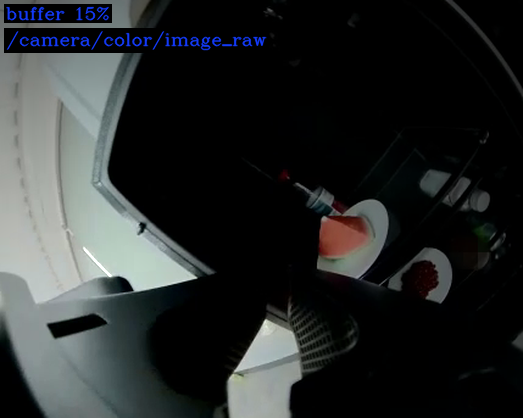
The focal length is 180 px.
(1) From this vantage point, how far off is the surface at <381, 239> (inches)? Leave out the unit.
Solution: 8.4
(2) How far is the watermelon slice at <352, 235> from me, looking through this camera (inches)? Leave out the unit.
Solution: 9.5
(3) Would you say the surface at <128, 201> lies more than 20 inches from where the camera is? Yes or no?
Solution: No
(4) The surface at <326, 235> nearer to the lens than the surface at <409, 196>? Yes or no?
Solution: Yes
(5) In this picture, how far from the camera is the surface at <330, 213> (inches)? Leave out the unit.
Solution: 16.3
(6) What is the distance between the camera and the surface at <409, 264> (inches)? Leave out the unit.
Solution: 13.7
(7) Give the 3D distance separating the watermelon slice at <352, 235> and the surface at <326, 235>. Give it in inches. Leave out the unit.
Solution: 1.6
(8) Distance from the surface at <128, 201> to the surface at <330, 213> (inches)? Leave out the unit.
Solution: 15.3
